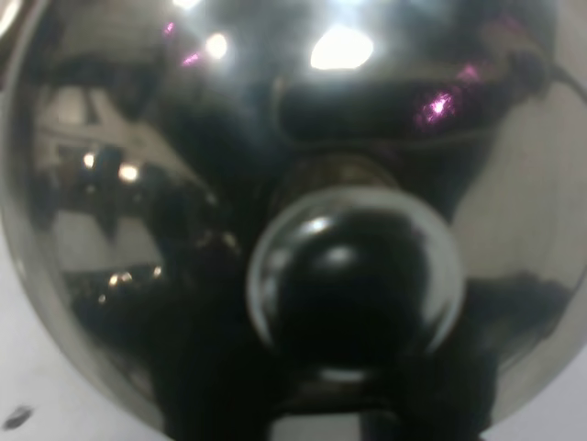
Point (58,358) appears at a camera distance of 250 mm.
